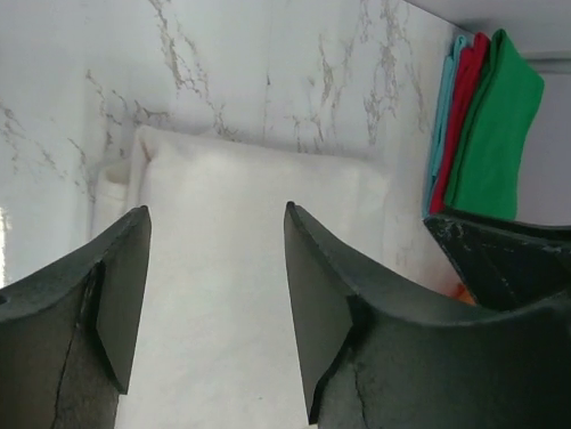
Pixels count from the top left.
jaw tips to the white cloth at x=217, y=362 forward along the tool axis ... 0.6 centimetres.
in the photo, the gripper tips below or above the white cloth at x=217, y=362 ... Above.
